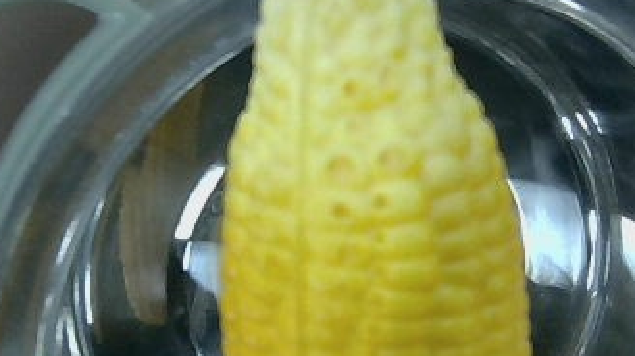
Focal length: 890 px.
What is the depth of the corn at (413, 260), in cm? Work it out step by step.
Real span: about 4.4 cm
Edge pixels: (223, 271), (523, 254)
Span in the image = sqrt((523 - 223)^2 + (271 - 254)^2) = 300 px
Depth = focal length * real span / span in the image = 890 * 4.4 / 300 = 13.1 cm
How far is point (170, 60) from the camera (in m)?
0.211
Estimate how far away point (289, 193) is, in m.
0.123
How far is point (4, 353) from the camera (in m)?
0.213
